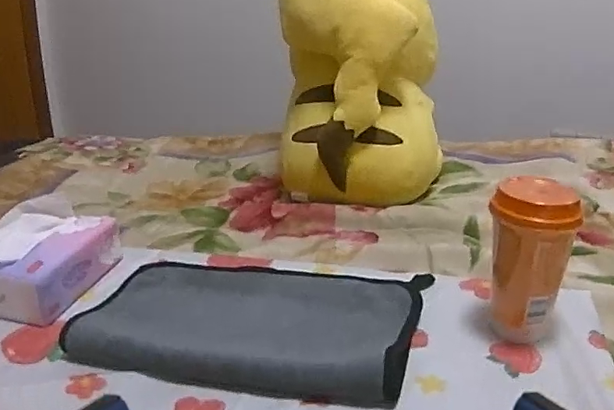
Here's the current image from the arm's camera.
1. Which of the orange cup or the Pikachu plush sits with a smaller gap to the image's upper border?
the Pikachu plush
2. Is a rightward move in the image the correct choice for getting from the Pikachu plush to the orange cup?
yes
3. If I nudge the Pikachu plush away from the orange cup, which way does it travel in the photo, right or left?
left
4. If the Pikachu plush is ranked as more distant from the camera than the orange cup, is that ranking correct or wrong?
correct
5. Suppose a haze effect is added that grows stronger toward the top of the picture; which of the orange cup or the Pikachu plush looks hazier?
the Pikachu plush
